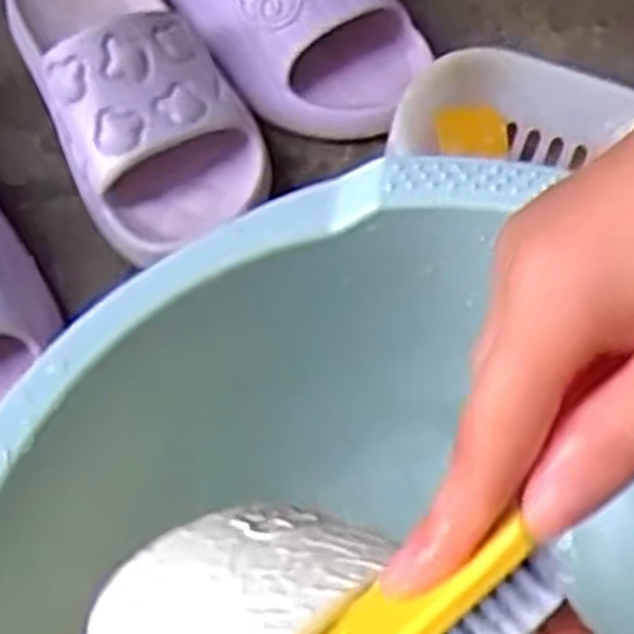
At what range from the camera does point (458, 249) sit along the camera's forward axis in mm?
423

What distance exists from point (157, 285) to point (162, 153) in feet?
0.60

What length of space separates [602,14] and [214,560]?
1.678 ft

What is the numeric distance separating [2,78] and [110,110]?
4.34 inches

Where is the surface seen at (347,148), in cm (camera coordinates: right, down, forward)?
(1.8, -10.0, 61.4)

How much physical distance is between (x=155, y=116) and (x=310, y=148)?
103 millimetres

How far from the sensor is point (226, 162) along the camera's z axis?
0.58m

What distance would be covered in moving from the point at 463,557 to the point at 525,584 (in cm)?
1.7

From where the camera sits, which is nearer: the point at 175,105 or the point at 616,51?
the point at 175,105

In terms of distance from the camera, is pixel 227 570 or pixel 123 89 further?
pixel 123 89

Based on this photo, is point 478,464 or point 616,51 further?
point 616,51

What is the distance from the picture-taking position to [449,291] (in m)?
0.44

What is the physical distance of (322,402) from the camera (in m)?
0.47

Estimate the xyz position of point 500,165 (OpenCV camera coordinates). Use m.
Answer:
(0.072, -0.060, 0.405)

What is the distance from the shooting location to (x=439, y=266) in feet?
1.41

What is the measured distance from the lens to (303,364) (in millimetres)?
454

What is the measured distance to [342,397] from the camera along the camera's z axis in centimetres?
47.6

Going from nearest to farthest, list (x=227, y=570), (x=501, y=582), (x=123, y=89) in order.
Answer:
(x=501, y=582)
(x=227, y=570)
(x=123, y=89)

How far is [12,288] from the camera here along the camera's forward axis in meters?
0.53

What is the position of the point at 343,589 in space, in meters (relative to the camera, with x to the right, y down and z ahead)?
(0.007, 0.073, 0.276)

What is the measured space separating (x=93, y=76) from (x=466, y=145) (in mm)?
211

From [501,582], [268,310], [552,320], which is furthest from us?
[268,310]

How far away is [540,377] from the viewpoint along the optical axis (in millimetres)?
228
